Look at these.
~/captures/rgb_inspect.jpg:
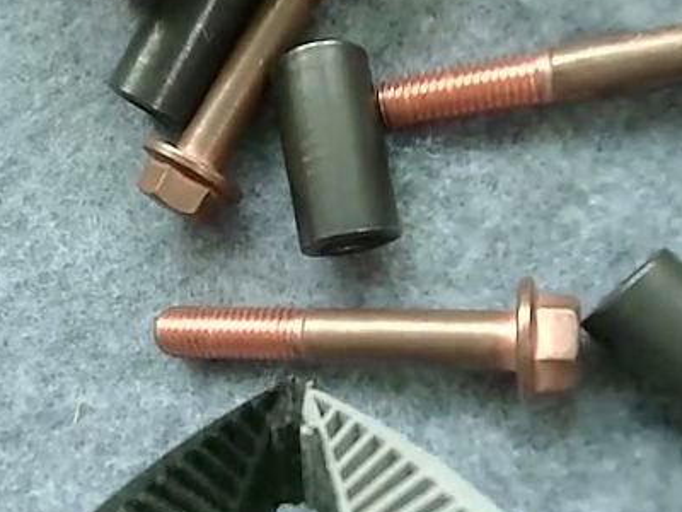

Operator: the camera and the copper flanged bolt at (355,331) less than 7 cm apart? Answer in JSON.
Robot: {"estimate": false}
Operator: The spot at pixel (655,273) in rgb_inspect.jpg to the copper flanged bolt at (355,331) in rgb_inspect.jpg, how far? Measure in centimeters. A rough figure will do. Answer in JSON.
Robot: {"estimate_cm": 5}
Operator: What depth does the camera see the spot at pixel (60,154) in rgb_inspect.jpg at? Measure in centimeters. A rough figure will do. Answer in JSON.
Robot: {"estimate_cm": 16}
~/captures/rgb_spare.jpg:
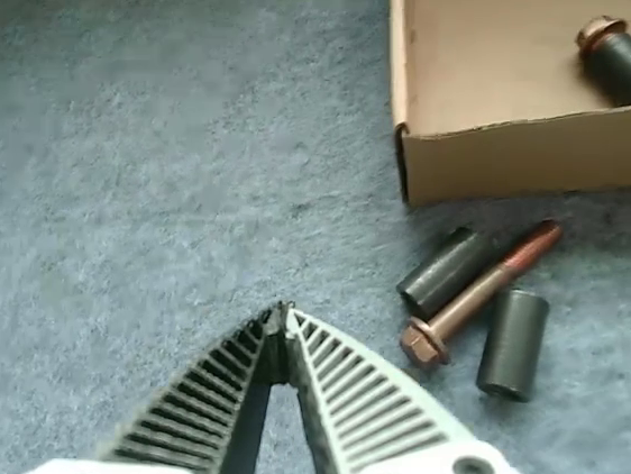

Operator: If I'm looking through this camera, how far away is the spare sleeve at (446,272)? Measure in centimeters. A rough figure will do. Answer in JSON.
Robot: {"estimate_cm": 18}
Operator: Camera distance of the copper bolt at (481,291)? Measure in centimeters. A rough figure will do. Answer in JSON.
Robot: {"estimate_cm": 18}
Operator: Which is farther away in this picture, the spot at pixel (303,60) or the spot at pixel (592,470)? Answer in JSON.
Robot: {"estimate": "spot at pixel (303,60)"}
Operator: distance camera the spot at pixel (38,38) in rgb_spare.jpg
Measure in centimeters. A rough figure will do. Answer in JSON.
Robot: {"estimate_cm": 35}
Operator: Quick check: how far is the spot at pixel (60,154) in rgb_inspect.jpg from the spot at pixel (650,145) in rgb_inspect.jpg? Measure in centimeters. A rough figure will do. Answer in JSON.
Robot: {"estimate_cm": 11}
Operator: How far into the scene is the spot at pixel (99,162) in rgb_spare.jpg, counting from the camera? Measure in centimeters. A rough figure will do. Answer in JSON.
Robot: {"estimate_cm": 28}
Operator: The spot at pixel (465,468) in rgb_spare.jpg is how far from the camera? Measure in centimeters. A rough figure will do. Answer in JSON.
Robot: {"estimate_cm": 8}
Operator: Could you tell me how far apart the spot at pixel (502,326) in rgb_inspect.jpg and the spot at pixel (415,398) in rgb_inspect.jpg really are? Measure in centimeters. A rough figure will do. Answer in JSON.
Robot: {"estimate_cm": 2}
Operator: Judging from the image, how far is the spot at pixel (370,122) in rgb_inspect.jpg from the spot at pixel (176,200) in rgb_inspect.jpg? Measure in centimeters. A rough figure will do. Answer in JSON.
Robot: {"estimate_cm": 4}
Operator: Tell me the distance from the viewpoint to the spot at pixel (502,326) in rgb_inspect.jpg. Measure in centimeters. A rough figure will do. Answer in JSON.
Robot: {"estimate_cm": 13}
